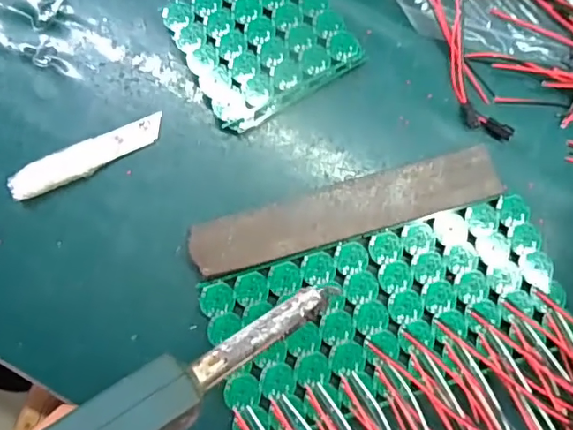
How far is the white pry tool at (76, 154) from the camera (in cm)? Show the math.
Edges: (8, 189), (159, 128)
Real size across the line of sight ≈ 10.9 cm
Size in pixels = √((159 − 8)² + (189 − 128)²) = 163 px
Focal length ≈ 510 px
Distance = focal length × real size ÷ size in pixels = 510 × 10.9 ÷ 163 = 34.1 cm
